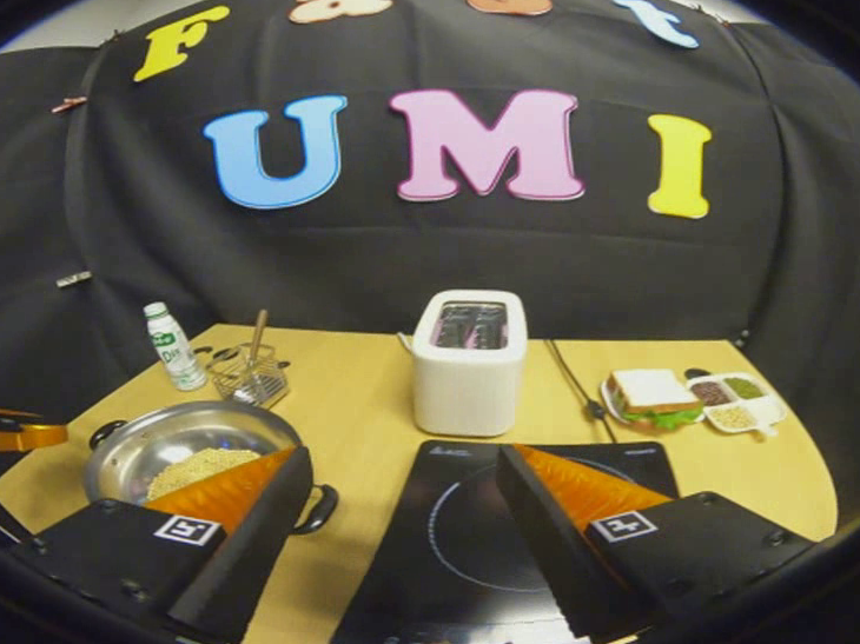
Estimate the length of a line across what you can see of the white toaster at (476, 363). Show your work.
Physical span ≈ 10.9 cm
Edges: (412, 363), (523, 363)
Apparent span = 523 − 412 = 111 px
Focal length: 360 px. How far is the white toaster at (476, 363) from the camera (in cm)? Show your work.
Distance from the camera = focal length × physical span ÷ apparent span = 360 × 10.9 ÷ 111 = 35.4 cm
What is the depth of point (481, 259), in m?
0.703
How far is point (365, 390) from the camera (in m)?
0.514
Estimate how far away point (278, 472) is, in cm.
11.8
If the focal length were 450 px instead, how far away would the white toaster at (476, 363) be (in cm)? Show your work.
Distance from the camera = focal length × physical span ÷ apparent span = 450 × 10.9 ÷ 111 = 44.2 cm
